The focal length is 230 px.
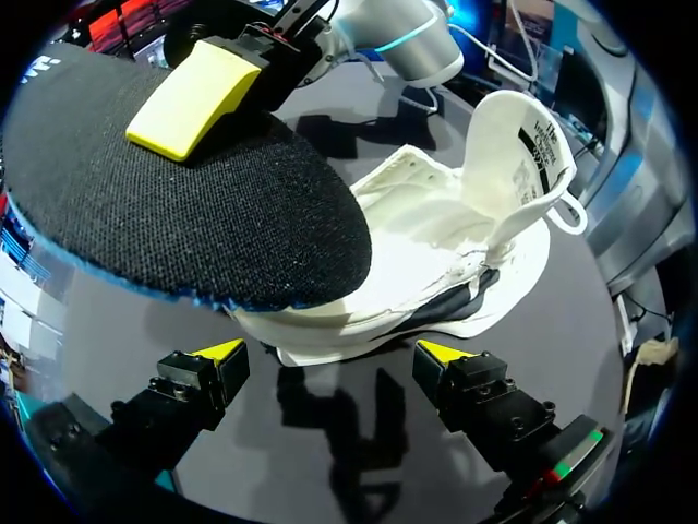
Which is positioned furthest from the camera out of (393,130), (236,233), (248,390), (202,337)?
(393,130)

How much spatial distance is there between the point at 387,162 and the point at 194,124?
9.7 centimetres

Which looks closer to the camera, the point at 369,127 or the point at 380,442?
the point at 380,442

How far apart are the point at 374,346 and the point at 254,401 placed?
111 millimetres

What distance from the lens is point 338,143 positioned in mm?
319

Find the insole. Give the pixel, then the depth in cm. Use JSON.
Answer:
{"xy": [176, 209], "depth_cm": 4.2}

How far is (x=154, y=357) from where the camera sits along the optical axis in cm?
17.1

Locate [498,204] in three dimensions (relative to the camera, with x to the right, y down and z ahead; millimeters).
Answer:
(95, -34, 113)

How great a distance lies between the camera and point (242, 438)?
13.9 centimetres

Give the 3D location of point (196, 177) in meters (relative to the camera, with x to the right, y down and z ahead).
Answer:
(-0.037, -0.022, 0.048)

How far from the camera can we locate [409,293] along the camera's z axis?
0.318 ft

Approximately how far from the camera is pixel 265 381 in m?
0.17

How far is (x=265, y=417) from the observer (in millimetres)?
150

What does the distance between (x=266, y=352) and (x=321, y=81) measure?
0.66 metres

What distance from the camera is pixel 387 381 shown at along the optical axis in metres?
0.16

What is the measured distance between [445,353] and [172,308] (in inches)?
10.09

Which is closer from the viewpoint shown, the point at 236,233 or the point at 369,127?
the point at 236,233

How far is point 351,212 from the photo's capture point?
0.295 feet
